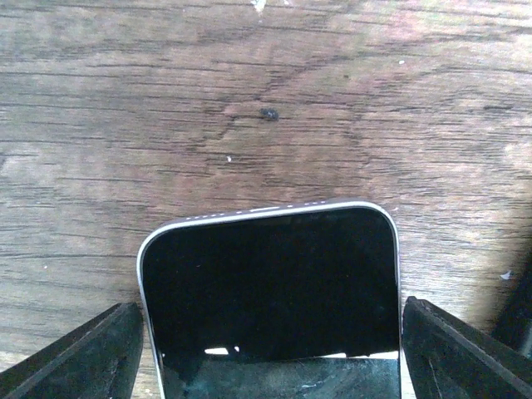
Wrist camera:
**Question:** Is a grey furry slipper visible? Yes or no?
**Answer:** No

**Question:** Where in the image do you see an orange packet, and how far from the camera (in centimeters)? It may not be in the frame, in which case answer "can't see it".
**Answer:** can't see it

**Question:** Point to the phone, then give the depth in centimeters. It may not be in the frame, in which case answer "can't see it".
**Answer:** [268, 283], 9 centimetres

